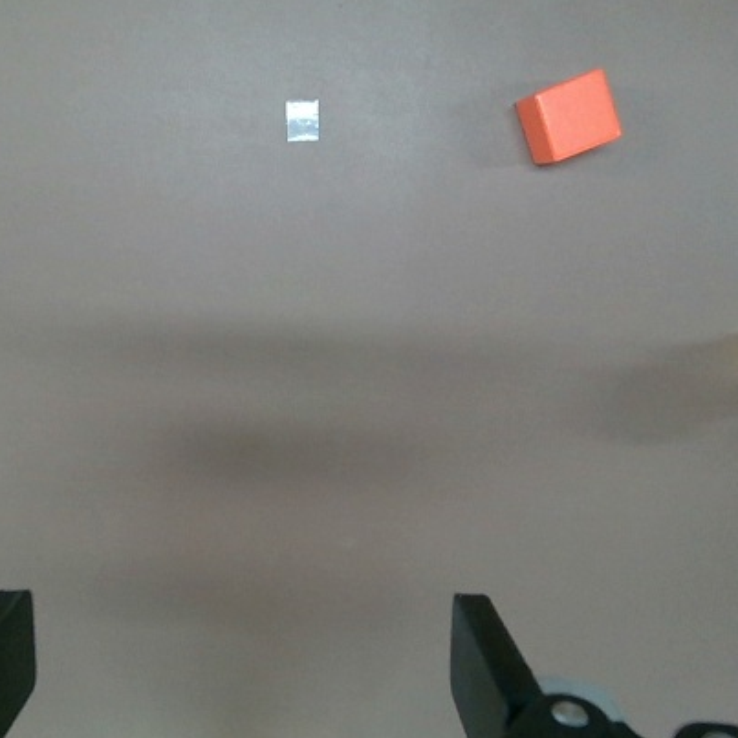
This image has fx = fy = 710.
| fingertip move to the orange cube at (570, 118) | right 0.205m; up 0.188m; forward 0.345m |
